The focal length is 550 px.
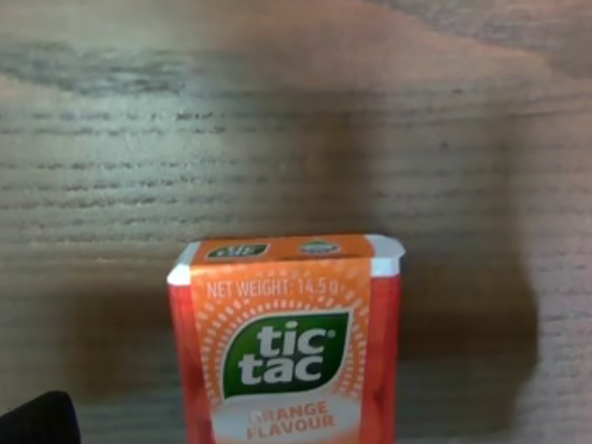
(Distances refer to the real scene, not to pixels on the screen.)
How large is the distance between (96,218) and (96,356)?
0.089ft

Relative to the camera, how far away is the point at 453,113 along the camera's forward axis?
9.7 cm

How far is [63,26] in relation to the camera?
0.093 m

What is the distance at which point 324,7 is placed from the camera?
93mm

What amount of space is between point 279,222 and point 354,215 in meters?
0.014

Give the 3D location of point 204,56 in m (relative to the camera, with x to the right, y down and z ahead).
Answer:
(-0.015, -0.028, 0.095)

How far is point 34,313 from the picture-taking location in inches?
4.11

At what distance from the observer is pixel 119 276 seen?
103mm

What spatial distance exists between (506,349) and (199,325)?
0.199 feet

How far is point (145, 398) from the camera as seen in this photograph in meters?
0.109

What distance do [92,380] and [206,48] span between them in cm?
6.6

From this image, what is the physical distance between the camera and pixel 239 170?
99mm

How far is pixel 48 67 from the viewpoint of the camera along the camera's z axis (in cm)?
9.5

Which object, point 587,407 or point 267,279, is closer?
point 267,279

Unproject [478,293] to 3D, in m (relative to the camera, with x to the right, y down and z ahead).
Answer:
(0.035, 0.014, 0.105)

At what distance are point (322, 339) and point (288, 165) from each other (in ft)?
0.102

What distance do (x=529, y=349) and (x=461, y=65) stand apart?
5.7 cm

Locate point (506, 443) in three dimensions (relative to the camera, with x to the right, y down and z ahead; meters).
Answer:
(0.044, 0.046, 0.112)

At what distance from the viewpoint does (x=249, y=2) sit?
0.304 ft
